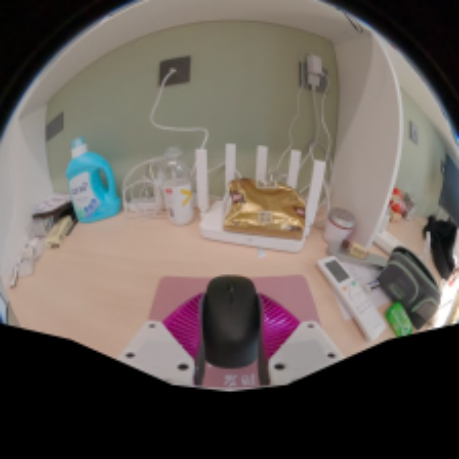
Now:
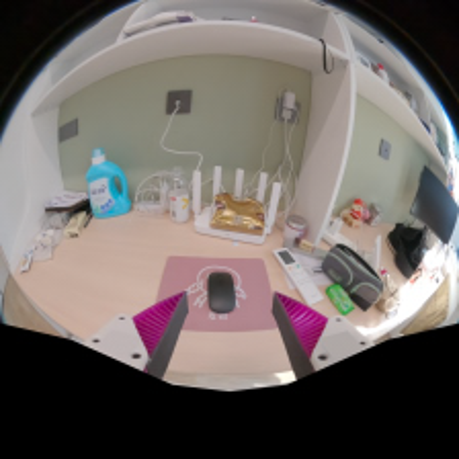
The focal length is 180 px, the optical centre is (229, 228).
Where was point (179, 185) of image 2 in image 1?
[178, 173]
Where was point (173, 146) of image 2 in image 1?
[169, 124]
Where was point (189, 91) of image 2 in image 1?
[187, 57]
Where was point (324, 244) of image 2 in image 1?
[375, 247]
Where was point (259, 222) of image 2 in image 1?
[297, 219]
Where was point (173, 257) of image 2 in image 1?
[169, 277]
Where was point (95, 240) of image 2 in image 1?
[75, 252]
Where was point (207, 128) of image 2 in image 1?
[213, 97]
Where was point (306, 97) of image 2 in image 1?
[331, 65]
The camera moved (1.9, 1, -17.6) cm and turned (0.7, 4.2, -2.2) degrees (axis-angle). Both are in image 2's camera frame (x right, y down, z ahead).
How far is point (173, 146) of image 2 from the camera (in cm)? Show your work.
In image 1: (169, 124)
Lens distortion: too large to triangulate
Depth ~ 57.7 cm
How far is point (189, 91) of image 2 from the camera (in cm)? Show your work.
In image 1: (187, 57)
Lens distortion: too large to triangulate
Depth ~ 45.9 cm
